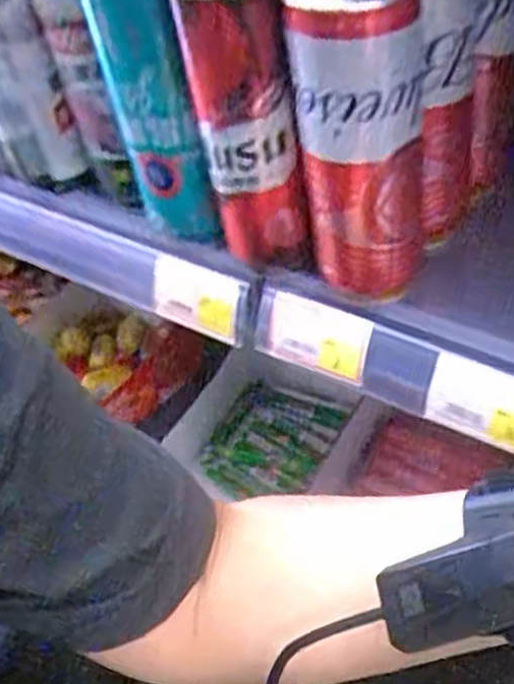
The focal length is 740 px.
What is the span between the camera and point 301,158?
433mm

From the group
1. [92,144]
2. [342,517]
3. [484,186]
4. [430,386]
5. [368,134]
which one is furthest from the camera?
[92,144]

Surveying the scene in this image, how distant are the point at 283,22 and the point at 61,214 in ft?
0.876

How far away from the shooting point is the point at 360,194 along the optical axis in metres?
0.394

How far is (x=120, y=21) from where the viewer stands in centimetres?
45.3

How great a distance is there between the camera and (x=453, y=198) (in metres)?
0.487

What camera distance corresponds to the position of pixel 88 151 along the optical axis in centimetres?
56.9

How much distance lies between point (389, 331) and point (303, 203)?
86 mm

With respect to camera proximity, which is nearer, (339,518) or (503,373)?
(339,518)

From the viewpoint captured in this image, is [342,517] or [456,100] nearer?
[342,517]

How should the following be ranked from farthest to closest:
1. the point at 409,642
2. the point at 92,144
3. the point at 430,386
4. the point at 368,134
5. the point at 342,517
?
the point at 92,144, the point at 430,386, the point at 368,134, the point at 342,517, the point at 409,642

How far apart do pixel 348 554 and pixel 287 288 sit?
8.25 inches

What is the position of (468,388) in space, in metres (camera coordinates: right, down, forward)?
(0.119, 0.026, 0.411)

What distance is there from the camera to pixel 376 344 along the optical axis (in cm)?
44.7

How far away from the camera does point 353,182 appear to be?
393mm

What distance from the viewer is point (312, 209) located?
1.427ft

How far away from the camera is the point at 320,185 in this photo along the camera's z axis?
16.49 inches

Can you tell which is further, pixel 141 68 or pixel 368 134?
pixel 141 68

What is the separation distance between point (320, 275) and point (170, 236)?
0.394 feet

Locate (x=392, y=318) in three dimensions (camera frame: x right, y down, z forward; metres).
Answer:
(0.080, -0.013, 0.441)

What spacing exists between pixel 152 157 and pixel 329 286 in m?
0.132

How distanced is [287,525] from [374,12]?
0.222 meters

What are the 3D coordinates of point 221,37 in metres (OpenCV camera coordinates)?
(-0.014, -0.141, 0.405)
